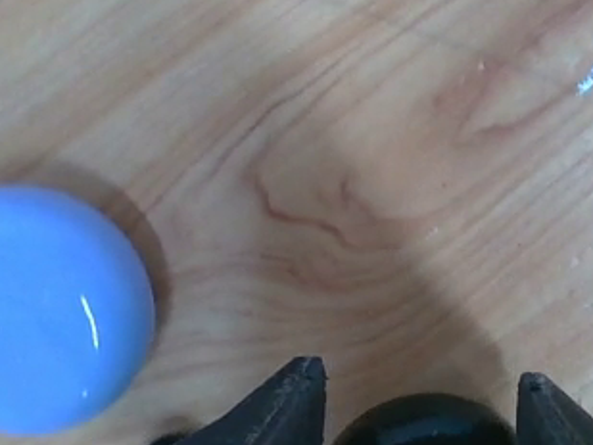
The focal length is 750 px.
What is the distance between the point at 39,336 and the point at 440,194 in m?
0.08

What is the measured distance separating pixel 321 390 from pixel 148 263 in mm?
45

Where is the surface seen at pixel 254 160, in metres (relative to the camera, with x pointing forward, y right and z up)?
(0.157, -0.008, 0.012)

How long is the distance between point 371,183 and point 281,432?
0.204 feet

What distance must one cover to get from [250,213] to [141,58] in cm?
3.7

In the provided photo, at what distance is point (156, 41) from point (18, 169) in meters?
0.04

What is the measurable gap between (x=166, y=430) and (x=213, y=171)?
0.06 m

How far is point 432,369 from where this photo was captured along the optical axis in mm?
158

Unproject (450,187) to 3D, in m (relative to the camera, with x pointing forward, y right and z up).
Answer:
(0.152, 0.032, 0.007)

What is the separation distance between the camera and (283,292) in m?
0.16

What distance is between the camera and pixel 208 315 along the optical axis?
0.16 m

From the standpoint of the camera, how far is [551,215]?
0.15 meters

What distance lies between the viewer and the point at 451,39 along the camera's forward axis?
148mm

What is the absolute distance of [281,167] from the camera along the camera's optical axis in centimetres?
15.7

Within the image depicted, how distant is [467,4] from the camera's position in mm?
147

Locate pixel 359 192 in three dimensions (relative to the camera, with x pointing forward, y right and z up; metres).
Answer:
(0.155, 0.013, 0.006)

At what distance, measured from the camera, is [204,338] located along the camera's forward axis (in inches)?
6.46

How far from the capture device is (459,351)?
0.16 meters
